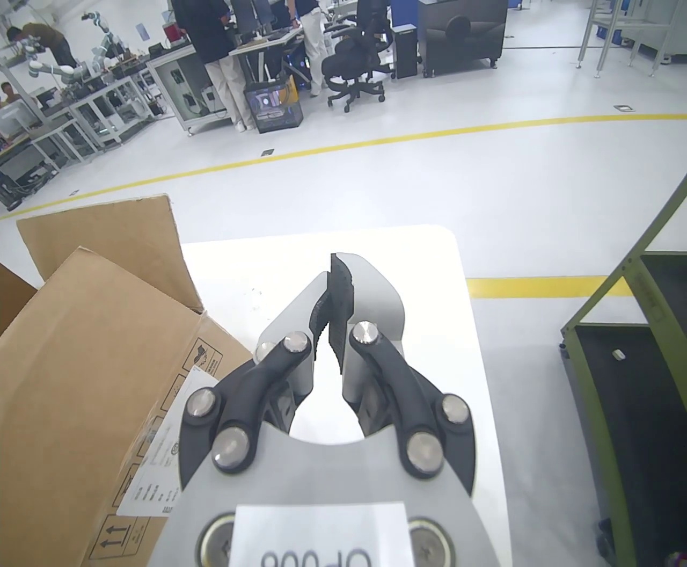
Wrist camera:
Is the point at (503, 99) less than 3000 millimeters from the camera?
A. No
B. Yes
B. Yes
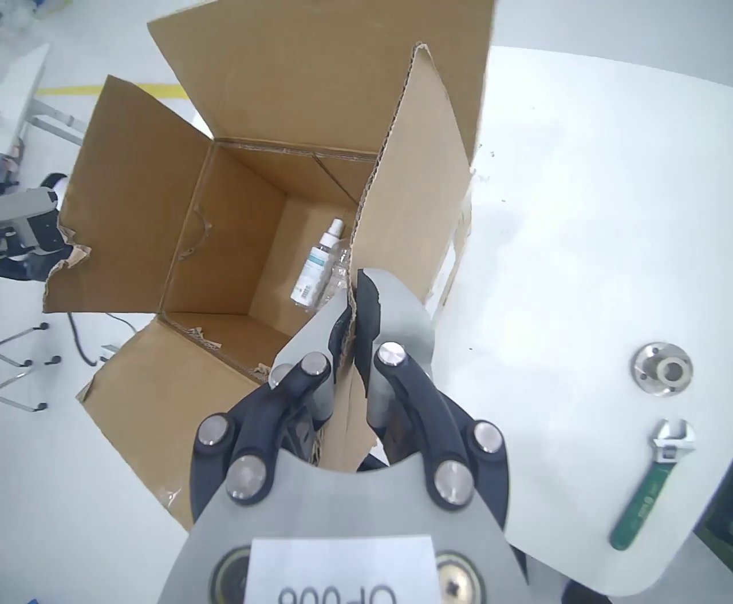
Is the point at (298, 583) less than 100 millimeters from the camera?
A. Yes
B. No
A. Yes
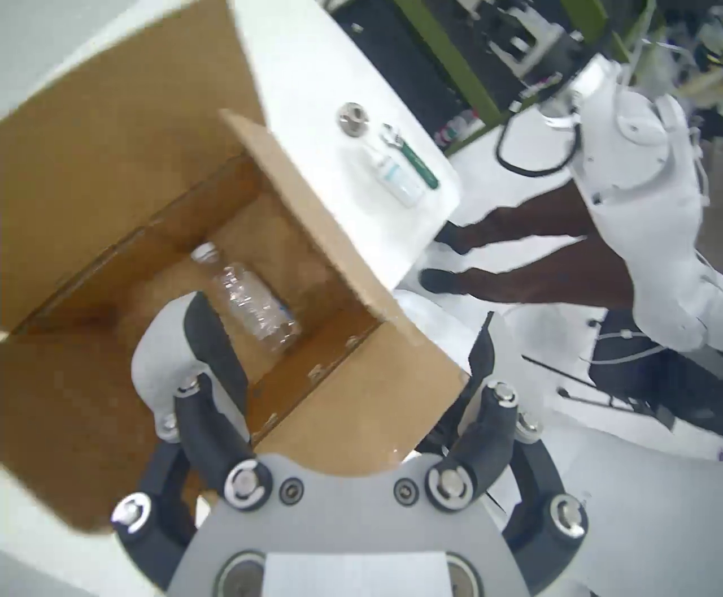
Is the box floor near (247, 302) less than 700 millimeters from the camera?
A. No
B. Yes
B. Yes
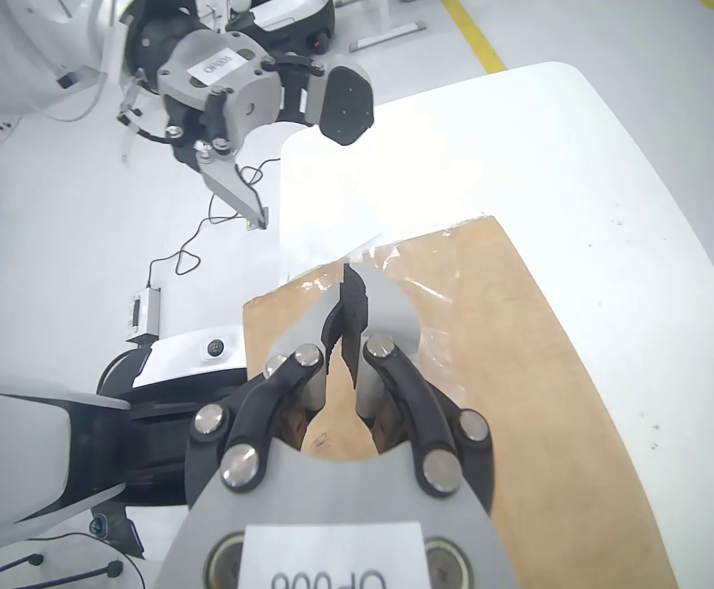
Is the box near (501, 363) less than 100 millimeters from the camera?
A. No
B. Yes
A. No
